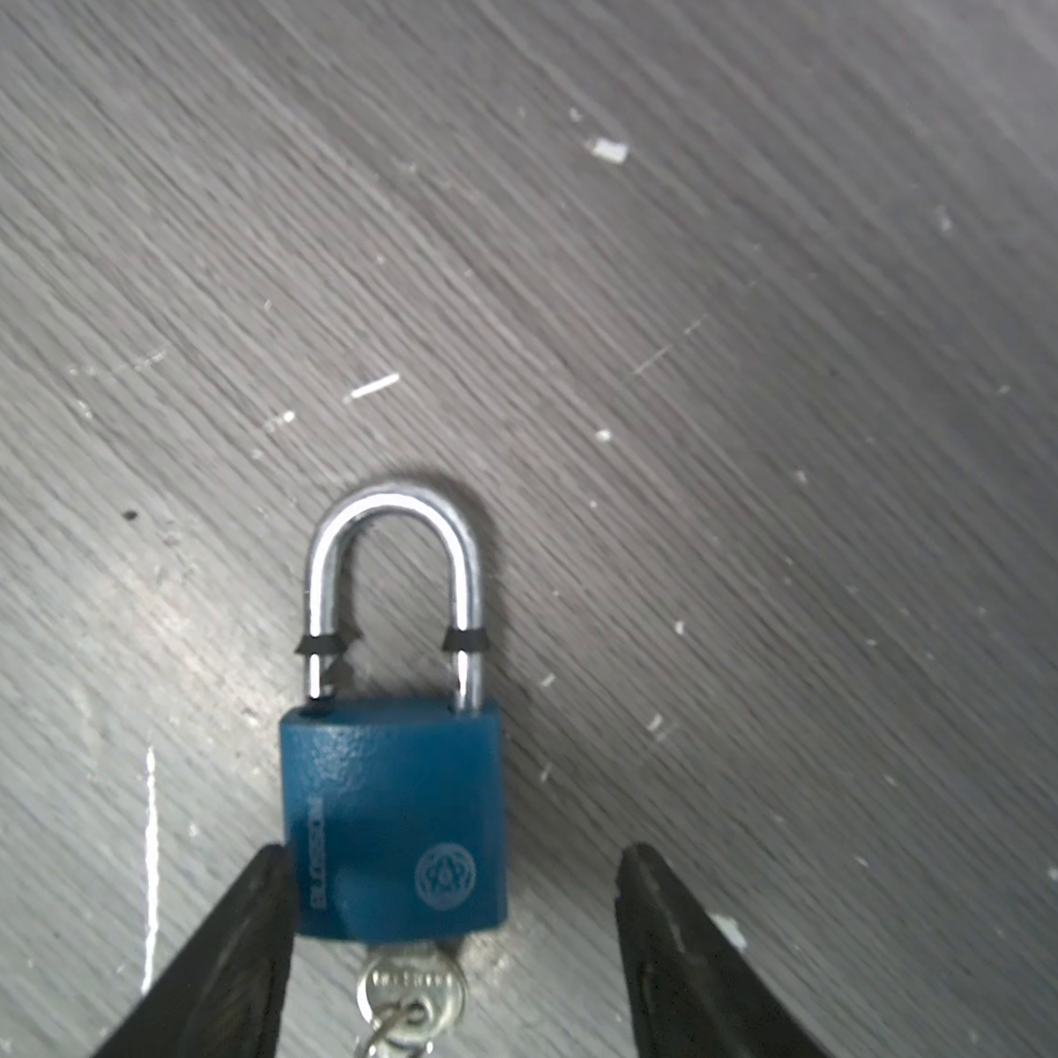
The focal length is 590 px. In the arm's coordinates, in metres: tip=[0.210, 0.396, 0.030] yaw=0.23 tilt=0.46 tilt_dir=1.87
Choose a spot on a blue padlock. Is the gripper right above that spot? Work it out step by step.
Blue padlock: at (389, 765)
Spot straight below the gripper: (454, 866)
Error right in the picture ≈ -0.011 m
Error up in the picture ≈ 0.016 m
Picture right, in the arm's axes = (cos(yaw), sin(yaw)) = (cos(0.23), sin(0.23)) = (0.974, 0.228)
Picture up, in the arm's axes = (-sin(yaw), cos(yaw)) = (-0.228, 0.974)
Move = error right × picture right + error up × picture up = -0.011 × (0.974, 0.228) + 0.016 × (-0.228, 0.974) = (-0.014, 0.013) m
Target = tip + move = (0.210, 0.396) + (-0.014, 0.013) = (0.196, 0.409) m
Length of the move = √((-0.014)² + 0.013²) = 0.019 m
Lined up (within 0.02 m)? 0.019 < 0.02, so yes
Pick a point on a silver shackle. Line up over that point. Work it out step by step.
Silver shackle: at (389, 497)
Spot straight below the gripper: (454, 866)
Error right in the picture ≈ -0.011 m
Error up in the picture ≈ 0.057 m
Picture right, in the arm's axes = (cos(yaw), sin(yaw)) = (cos(0.23), sin(0.23)) = (0.974, 0.228)
Picture up, in the arm's axes = (-sin(yaw), cos(yaw)) = (-0.228, 0.974)
Move = error right × picture right + error up × picture up = -0.011 × (0.974, 0.228) + 0.057 × (-0.228, 0.974) = (-0.024, 0.053) m
Target = tip + move = (0.210, 0.396) + (-0.024, 0.053) = (0.186, 0.449) m
Length of the move = √((-0.024)² + 0.053²) = 0.058 m
Lined up to begin with (within 0.02 m)? 0.058 ≥ 0.02, so no
